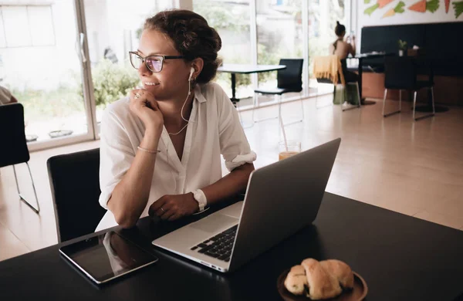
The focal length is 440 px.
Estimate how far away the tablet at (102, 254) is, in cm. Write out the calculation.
Edges: (58, 249), (157, 260)
Real size ≈ 21.9 cm
Apparent size = √((157 − 58)² + (260 − 249)²) = 100 px
Depth = focal length × real size / apparent size = 440 × 21.9 / 100 = 96.4 cm
